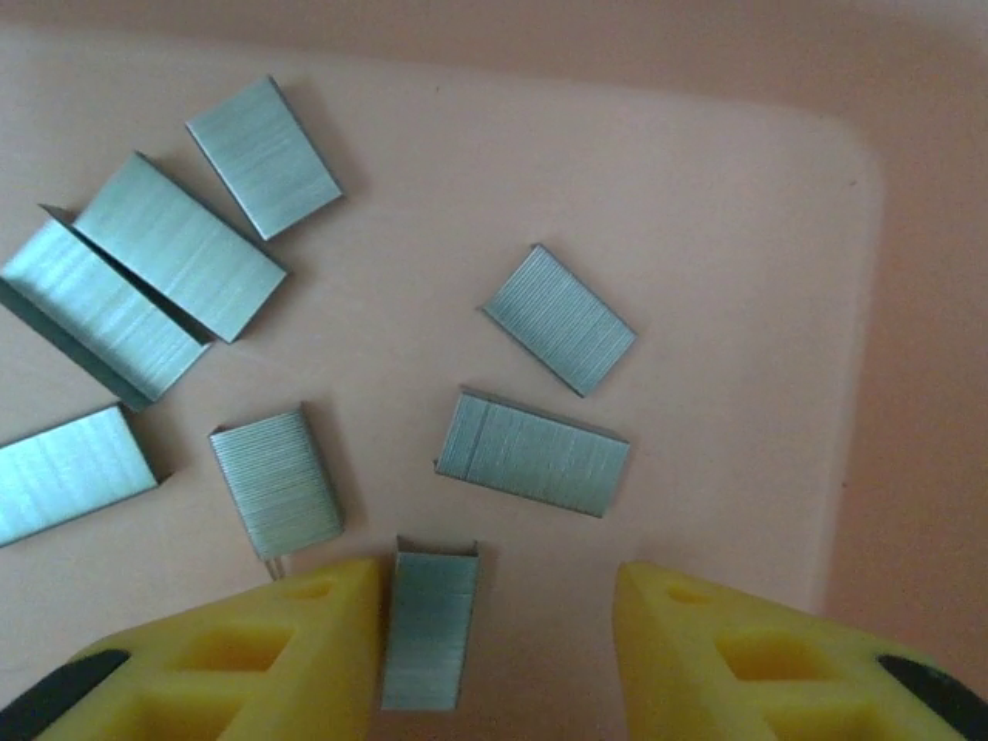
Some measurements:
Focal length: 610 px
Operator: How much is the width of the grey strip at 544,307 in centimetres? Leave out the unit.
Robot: 1.2
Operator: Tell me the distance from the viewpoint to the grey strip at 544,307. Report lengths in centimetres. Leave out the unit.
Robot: 8.5
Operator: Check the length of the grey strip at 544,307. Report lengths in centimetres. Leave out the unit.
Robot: 2.0
